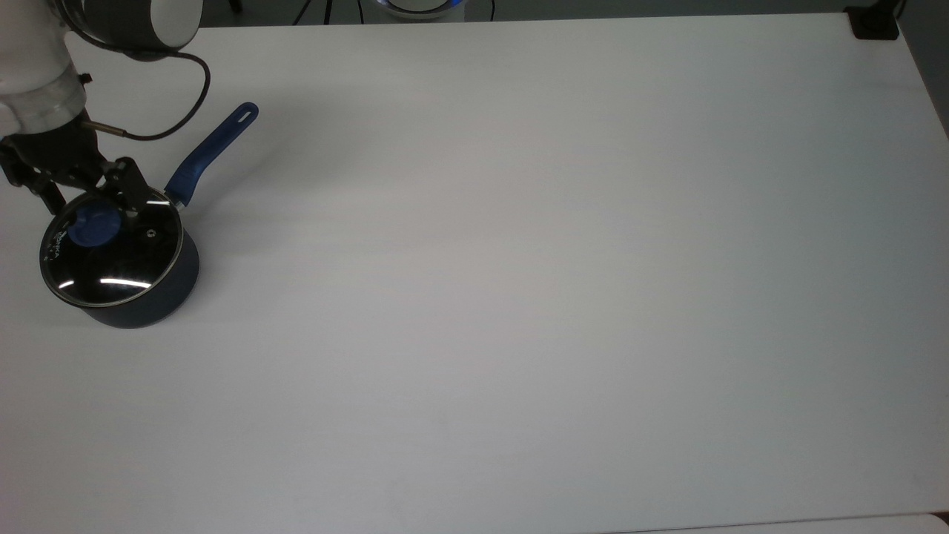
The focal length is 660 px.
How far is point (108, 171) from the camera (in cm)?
69.7
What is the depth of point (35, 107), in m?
0.596
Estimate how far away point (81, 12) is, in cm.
56.9
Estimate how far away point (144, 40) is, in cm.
57.4
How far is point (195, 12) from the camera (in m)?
0.597
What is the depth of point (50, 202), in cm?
75.3
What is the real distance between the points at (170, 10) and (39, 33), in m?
0.110
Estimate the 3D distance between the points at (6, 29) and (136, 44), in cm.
9.4
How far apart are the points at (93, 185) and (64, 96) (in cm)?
12.7
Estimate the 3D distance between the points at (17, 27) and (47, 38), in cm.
3.4
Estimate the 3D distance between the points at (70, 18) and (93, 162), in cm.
15.3
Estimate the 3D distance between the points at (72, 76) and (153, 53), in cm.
9.0
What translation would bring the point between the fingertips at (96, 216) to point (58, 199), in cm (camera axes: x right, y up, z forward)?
-3.9, 2.0, -0.9
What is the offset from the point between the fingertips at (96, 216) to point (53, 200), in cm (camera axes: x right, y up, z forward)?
-3.9, 1.7, -1.8
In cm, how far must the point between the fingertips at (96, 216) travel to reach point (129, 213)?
6.3
